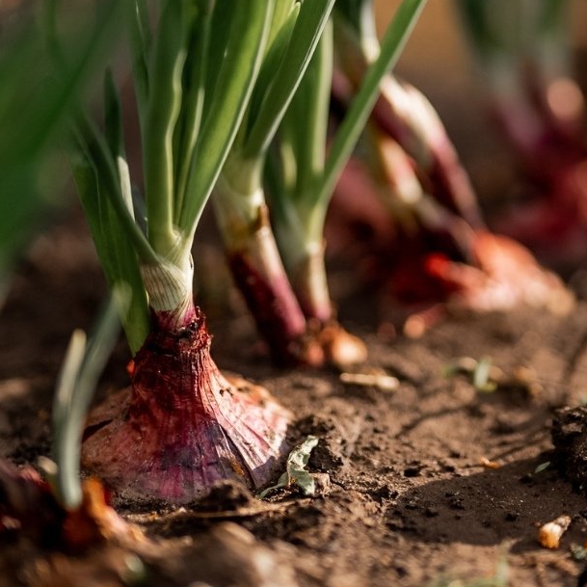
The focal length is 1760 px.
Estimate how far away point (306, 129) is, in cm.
53.5
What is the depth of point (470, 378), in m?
0.565
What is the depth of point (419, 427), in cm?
53.5
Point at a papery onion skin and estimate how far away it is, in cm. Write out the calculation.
Location: (183, 423)
Opposite edges: (84, 454), (276, 400)
Size in the image = sqrt((276 - 84)**2 + (454 - 400)**2) = 199 px
Real size ~ 5.6 cm
Distance = focal length * real size / size in the image = 1760 * 5.6 / 199 = 49.5 cm
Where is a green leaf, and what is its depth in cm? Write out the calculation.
Location: (81, 396)
Opposite edges: (58, 498), (114, 291)
Size in the image = sqrt((114 - 58)**2 + (498 - 291)**2) = 214 px
Real size ~ 5.1 cm
Distance = focal length * real size / size in the image = 1760 * 5.1 / 214 = 41.9 cm
